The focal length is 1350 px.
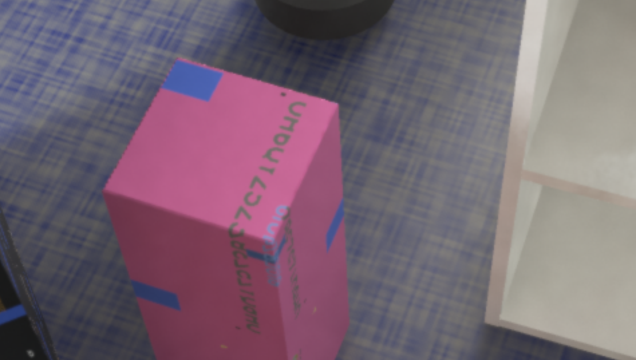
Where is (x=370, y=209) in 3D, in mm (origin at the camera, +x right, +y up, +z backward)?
(29, -16, -754)

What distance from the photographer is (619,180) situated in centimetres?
58.3

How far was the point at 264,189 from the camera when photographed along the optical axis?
0.53m

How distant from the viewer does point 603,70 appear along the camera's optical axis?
2.023ft

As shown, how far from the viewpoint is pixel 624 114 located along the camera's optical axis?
0.60m

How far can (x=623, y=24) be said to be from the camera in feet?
2.07

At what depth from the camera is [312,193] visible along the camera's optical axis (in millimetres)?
556

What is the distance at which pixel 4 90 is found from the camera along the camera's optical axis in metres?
0.81

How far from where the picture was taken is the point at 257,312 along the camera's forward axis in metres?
0.57

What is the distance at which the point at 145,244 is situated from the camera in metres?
0.56

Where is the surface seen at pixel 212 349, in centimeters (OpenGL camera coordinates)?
(-4.9, -7.8, -62.3)
